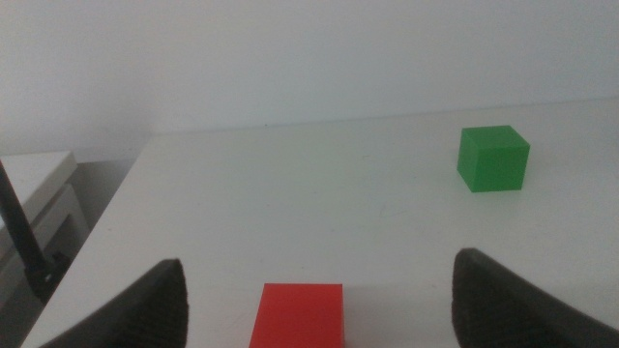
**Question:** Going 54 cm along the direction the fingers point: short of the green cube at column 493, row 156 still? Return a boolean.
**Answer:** False

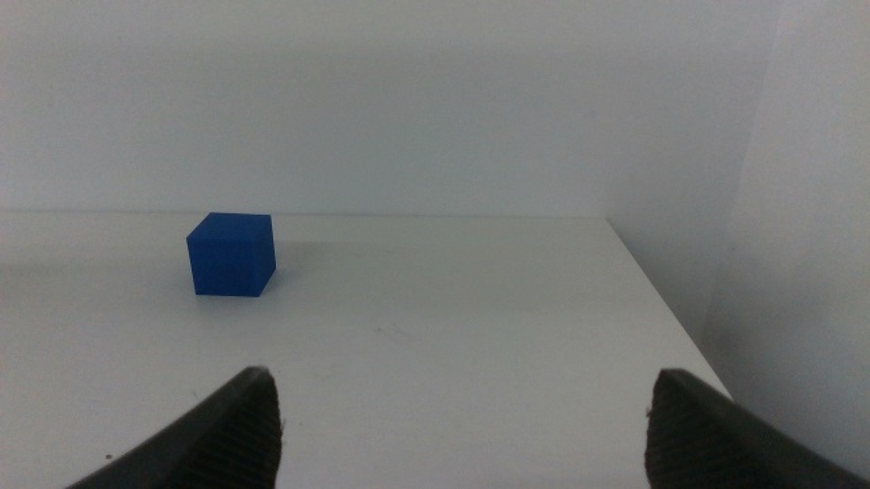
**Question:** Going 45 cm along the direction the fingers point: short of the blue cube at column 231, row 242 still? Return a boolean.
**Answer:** False

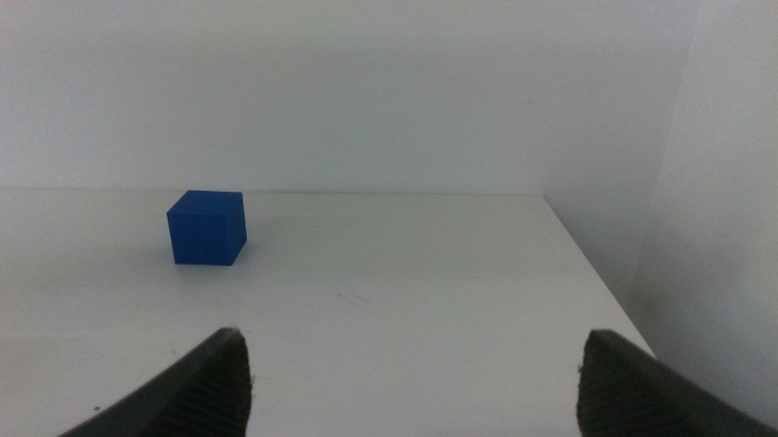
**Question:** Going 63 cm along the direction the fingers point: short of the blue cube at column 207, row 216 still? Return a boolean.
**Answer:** False

